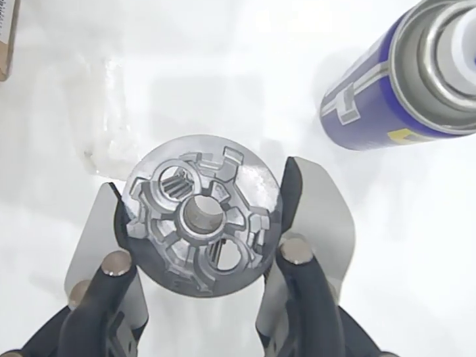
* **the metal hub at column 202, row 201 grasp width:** 2 inches
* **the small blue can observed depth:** 3 inches
